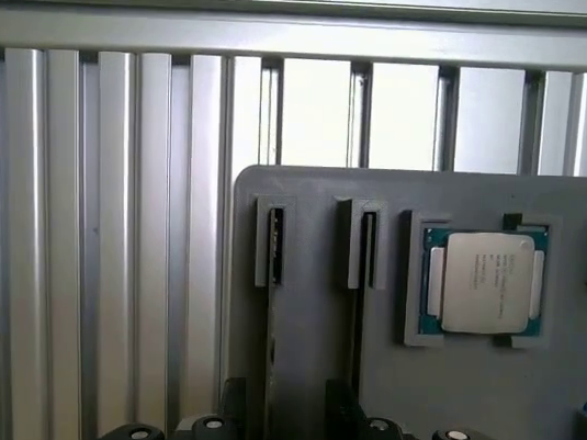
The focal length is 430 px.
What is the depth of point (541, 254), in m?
0.18
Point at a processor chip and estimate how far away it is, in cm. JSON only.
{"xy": [487, 273], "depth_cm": 17.7}
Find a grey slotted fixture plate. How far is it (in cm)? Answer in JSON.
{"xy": [519, 395], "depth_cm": 19.6}
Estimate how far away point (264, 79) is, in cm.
19.3
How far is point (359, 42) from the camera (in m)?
0.19
